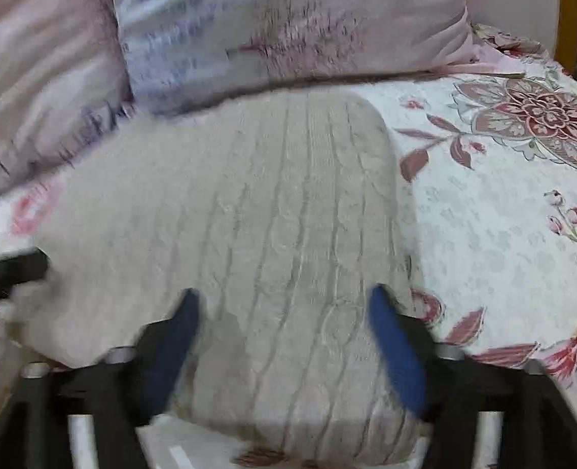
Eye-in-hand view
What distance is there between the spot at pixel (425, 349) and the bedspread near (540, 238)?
~0.137 metres.
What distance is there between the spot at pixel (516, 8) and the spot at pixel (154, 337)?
~0.573 metres.
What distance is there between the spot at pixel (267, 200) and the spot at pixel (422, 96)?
~0.207 metres.
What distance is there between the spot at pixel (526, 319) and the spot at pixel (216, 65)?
~0.333 metres.
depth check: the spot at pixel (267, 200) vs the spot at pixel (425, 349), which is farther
The spot at pixel (267, 200).
